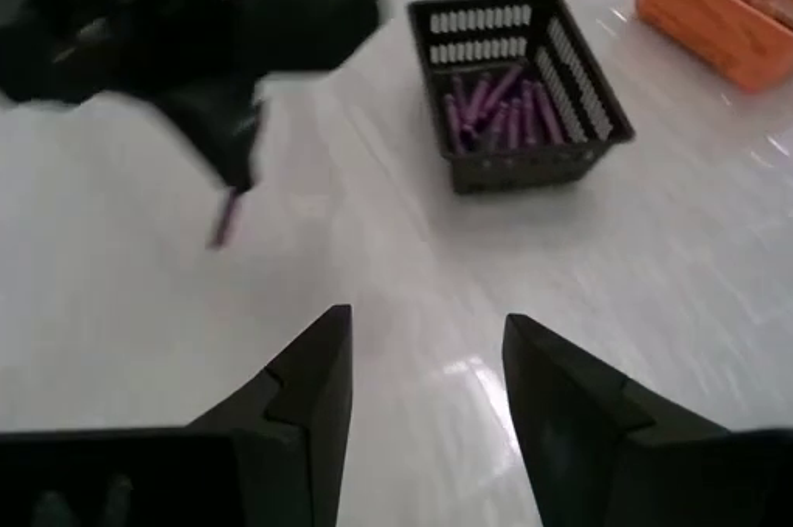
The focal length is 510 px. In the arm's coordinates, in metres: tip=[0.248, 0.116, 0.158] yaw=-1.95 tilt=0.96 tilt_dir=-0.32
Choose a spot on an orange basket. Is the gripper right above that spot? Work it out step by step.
Orange basket: at (762, 20)
Going straight down, the gripper lands at: (428, 478)
Error right in the picture ~ 0.245 m
Error up in the picture ~ 0.283 m
Picture right, in the arm's axes = (cos(yaw), sin(yaw)) = (cos(-1.95), sin(-1.95)) = (-0.370, -0.929)
Picture up, in the arm's axes = (-sin(yaw), cos(yaw)) = (0.929, -0.370)
Move = error right * picture right + error up * picture up = 0.245 * (-0.370, -0.929) + 0.283 * (0.929, -0.370) = (0.172, -0.332) m
Target = tip + move = (0.248, 0.116) + (0.172, -0.332) = (0.420, -0.216) m
Length of the move = sqrt(0.172**2 + (-0.332)**2) = 0.374 m
Lined up (within 0.02 m)? 0.374 >= 0.02, so no
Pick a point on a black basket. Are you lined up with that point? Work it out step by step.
Black basket: at (480, 33)
Going straight down, the gripper lands at: (428, 478)
Error right in the picture ~ 0.054 m
Error up in the picture ~ 0.309 m
Picture right, in the arm's axes = (cos(yaw), sin(yaw)) = (cos(-1.95), sin(-1.95)) = (-0.370, -0.929)
Picture up, in the arm's axes = (-sin(yaw), cos(yaw)) = (0.929, -0.370)
Move = error right * picture right + error up * picture up = 0.054 * (-0.370, -0.929) + 0.309 * (0.929, -0.370) = (0.267, -0.164) m
Target = tip + move = (0.248, 0.116) + (0.267, -0.164) = (0.515, -0.048) m
Length of the move = sqrt(0.267**2 + (-0.164)**2) = 0.313 m
Lined up (within 0.02 m)? 0.313 >= 0.02, so no
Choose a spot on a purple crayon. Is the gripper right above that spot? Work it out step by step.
Purple crayon: at (550, 118)
Going straight down, the gripper lands at: (428, 478)
Error right in the picture ~ 0.098 m
Error up in the picture ~ 0.237 m
Picture right, in the arm's axes = (cos(yaw), sin(yaw)) = (cos(-1.95), sin(-1.95)) = (-0.370, -0.929)
Picture up, in the arm's axes = (-sin(yaw), cos(yaw)) = (0.929, -0.370)
Move = error right * picture right + error up * picture up = 0.098 * (-0.370, -0.929) + 0.237 * (0.929, -0.370) = (0.184, -0.179) m
Target = tip + move = (0.248, 0.116) + (0.184, -0.179) = (0.432, -0.063) m
Length of the move = sqrt(0.184**2 + (-0.179)**2) = 0.257 m
Lined up (within 0.02 m)? 0.257 >= 0.02, so no
